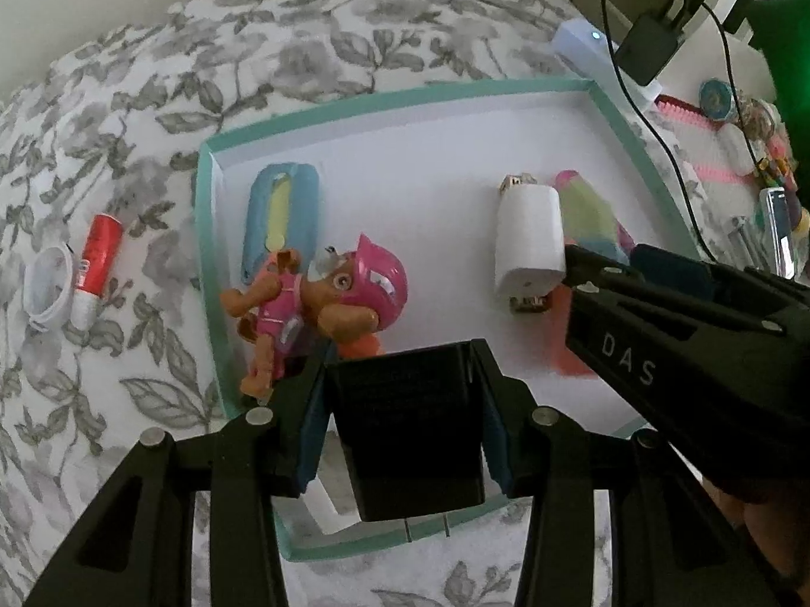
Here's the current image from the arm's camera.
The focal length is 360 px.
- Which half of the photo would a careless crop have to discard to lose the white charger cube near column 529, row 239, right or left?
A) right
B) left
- A) right
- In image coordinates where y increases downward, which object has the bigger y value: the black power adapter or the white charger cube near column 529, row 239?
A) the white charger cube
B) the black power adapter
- B) the black power adapter
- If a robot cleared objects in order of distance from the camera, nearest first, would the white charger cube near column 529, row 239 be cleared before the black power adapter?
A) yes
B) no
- B) no
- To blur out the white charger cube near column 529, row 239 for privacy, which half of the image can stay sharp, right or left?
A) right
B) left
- B) left
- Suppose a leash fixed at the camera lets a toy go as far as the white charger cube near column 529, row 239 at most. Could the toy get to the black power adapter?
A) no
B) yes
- B) yes
